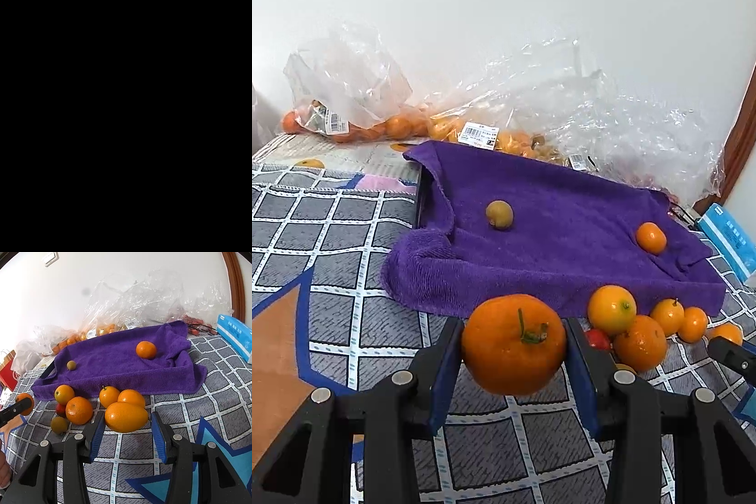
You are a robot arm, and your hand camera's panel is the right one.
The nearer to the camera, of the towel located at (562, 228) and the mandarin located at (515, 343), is the mandarin.
